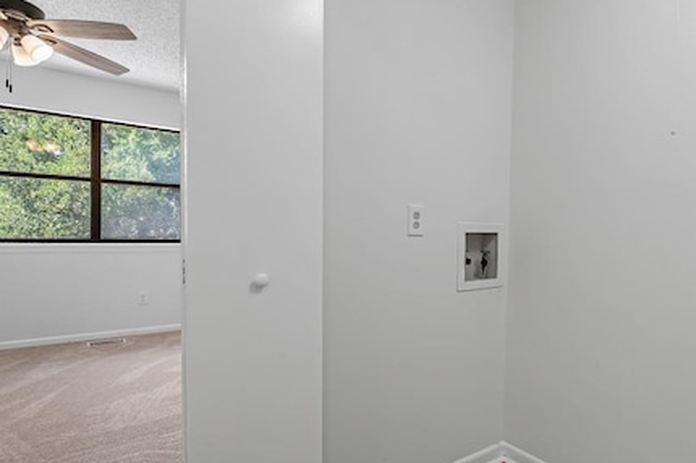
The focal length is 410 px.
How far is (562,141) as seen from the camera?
5.60 feet

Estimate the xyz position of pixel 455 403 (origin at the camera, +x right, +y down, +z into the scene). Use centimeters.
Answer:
(51, 78, 191)

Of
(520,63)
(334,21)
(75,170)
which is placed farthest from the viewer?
(75,170)

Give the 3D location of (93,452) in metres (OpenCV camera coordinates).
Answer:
(-1.27, 1.11, 2.50)

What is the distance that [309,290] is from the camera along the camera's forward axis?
1.35 metres

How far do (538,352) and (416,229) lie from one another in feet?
2.78

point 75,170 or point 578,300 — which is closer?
point 578,300

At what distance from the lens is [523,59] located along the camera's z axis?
186cm

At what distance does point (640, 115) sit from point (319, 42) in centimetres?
126

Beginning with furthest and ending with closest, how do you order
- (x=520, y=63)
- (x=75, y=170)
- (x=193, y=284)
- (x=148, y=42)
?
(x=75, y=170) → (x=148, y=42) → (x=520, y=63) → (x=193, y=284)

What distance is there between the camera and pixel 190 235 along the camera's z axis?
1.19m

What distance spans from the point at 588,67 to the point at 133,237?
4.84 metres

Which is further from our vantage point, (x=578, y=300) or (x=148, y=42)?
(x=148, y=42)

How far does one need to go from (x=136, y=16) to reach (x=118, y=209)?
2383 millimetres

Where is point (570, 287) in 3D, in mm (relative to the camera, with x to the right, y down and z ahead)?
(994, 246, 1714)

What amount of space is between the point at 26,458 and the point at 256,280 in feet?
6.67

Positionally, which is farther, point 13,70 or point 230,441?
point 13,70

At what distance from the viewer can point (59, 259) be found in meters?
4.60

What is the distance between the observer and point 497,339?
6.59 ft

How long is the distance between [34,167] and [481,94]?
4.50 m

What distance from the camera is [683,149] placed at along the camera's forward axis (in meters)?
1.30

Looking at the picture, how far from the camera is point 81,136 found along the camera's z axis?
184 inches

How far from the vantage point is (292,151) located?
1.29 meters
